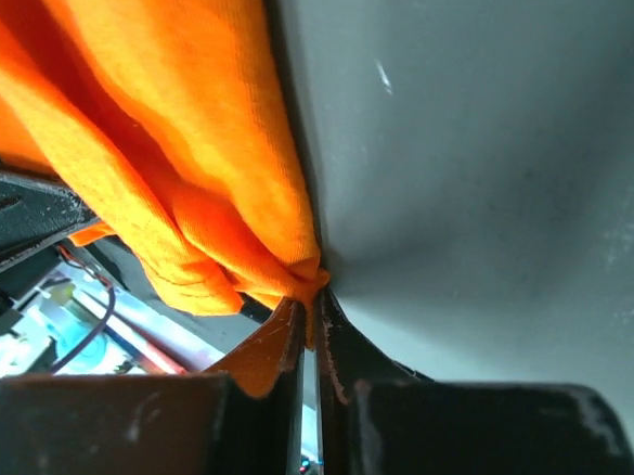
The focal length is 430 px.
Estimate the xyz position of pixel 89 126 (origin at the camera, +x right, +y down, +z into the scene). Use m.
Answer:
(-0.058, -0.028, 0.108)

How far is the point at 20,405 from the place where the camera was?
3.2 centimetres

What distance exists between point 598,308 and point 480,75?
0.053m

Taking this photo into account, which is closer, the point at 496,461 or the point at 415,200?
the point at 496,461

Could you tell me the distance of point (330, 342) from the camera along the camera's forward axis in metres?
0.093

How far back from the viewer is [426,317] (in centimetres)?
12.4

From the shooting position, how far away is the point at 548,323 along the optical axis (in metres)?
0.094

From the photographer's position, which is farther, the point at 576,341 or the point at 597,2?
the point at 576,341

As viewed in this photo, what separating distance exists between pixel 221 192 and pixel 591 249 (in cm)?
8.3

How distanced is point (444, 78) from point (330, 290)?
0.084 metres

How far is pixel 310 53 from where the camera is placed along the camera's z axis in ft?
0.242

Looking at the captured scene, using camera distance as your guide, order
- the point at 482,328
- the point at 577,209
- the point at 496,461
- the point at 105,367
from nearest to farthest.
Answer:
the point at 496,461
the point at 577,209
the point at 482,328
the point at 105,367

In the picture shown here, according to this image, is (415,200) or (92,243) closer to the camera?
(415,200)

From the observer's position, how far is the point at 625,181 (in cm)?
5.9

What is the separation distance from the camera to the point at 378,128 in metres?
0.078

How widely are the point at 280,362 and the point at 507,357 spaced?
0.227ft

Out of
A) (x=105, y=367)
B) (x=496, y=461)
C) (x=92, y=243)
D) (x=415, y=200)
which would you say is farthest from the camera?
(x=105, y=367)

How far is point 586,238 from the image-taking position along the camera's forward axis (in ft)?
0.232

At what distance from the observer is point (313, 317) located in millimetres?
110

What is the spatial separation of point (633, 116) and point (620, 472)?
0.142ft

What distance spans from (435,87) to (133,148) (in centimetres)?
8.6

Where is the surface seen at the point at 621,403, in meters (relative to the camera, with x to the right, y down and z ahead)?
(0.074, 0.040, 0.101)

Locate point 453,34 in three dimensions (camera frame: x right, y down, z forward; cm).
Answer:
(1.9, -2.8, 5.8)
